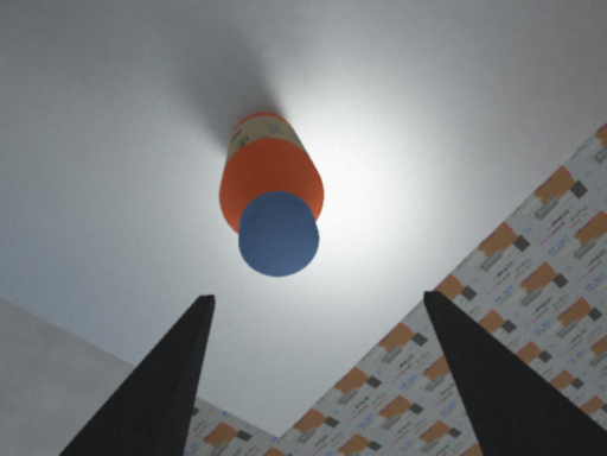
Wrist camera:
the bottle at pixel (273,215) camera depth	0.145 metres
depth reading for the spot at pixel (49,33)	0.253 metres
est. distance the bottle at pixel (273,215) to the spot at pixel (221,190)	0.052 metres
